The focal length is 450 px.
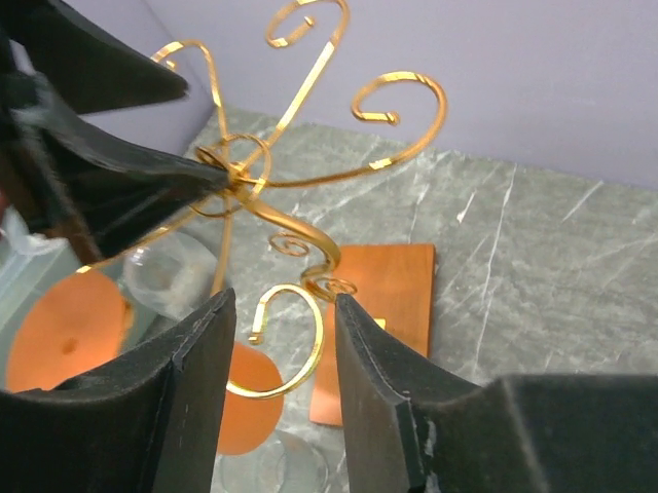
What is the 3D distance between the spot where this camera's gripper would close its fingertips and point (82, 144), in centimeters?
9.1

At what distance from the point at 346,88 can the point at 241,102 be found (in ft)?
0.819

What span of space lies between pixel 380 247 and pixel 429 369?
46.5cm

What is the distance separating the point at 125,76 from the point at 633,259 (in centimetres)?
48.9

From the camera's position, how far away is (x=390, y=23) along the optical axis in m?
0.481

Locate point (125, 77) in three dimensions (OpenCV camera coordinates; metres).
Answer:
(-0.114, -0.095, 0.241)

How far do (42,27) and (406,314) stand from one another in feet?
1.347

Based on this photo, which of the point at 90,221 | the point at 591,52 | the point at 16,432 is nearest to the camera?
the point at 16,432

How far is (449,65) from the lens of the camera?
19.34 inches

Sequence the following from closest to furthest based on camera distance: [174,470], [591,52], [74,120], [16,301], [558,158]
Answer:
[174,470]
[74,120]
[591,52]
[16,301]
[558,158]

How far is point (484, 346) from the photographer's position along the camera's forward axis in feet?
1.557

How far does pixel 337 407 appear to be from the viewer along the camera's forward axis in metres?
0.476

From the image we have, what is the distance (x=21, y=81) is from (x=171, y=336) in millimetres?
105

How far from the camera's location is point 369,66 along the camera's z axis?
553 mm

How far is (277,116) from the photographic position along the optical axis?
75.3cm

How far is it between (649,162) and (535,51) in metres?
0.170

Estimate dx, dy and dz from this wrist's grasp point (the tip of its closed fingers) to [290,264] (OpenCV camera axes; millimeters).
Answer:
(-37, 6, 454)

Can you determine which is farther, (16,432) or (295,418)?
(295,418)

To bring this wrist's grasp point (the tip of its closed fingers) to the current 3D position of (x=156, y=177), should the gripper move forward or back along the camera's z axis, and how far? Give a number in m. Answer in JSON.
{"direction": "forward", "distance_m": 0.056}

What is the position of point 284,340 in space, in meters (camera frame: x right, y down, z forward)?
(-0.057, 0.117, 0.554)

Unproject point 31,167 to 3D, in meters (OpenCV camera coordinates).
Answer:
(-0.117, -0.031, 0.167)

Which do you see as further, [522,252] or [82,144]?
[522,252]

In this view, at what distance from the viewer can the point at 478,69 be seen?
18.76 inches

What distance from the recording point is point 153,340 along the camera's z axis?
3.79 inches

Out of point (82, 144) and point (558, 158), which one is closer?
point (82, 144)

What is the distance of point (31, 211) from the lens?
0.184 meters

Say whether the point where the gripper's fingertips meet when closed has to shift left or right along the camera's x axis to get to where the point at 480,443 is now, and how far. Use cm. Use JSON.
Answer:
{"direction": "right", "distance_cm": 2.8}
